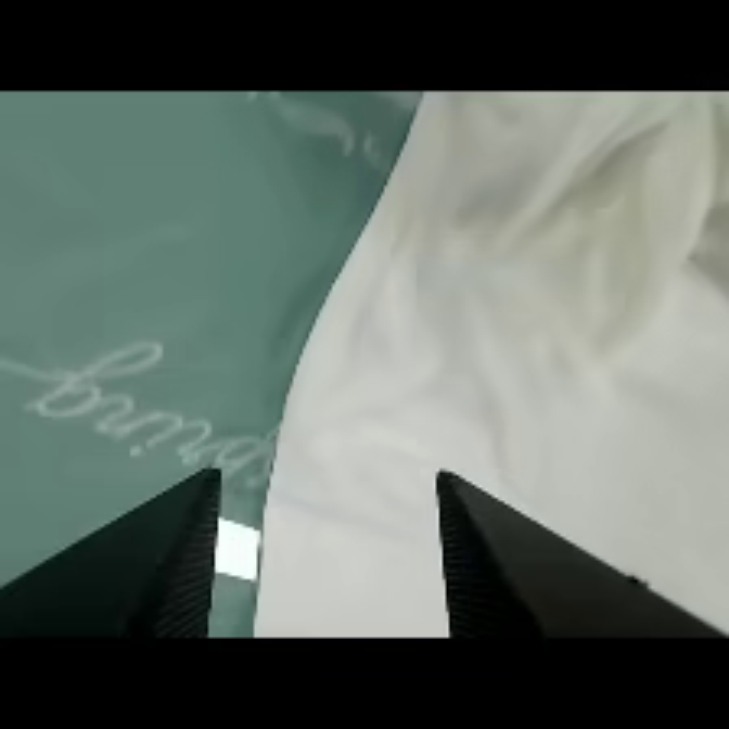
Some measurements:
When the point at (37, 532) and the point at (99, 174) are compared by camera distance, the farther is the point at (37, 532).
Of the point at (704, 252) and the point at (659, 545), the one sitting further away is the point at (659, 545).
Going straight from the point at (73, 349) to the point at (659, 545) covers 313 millimeters.
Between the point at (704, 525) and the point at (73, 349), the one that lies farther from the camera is the point at (704, 525).
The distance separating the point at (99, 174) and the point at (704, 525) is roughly 353 millimeters.
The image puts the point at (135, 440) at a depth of 270 millimeters.
